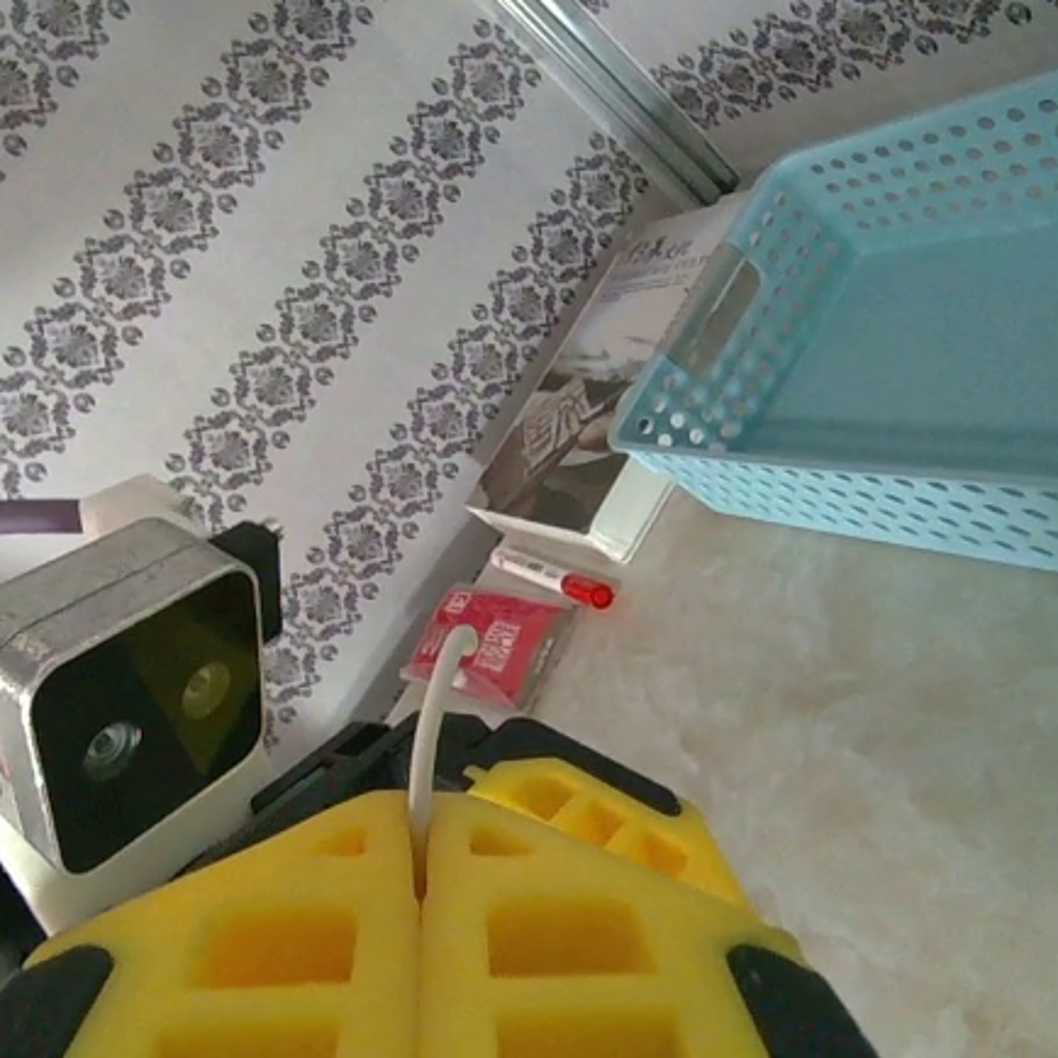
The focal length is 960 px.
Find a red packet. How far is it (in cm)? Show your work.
Location: (522, 630)
Edges: (472, 695), (505, 593)
Apparent span = √((505 − 472)² + (695 − 593)²) = 107 px
Physical span ≈ 7.7 cm
Depth = focal length × physical span ÷ apparent span = 960 × 7.7 ÷ 107 = 69.1 cm
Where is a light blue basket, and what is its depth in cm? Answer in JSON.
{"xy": [930, 352], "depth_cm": 49.4}
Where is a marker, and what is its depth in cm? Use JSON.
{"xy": [530, 569], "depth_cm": 65.9}
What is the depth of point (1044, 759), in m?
0.340
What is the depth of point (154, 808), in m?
0.159
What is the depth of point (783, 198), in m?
0.562
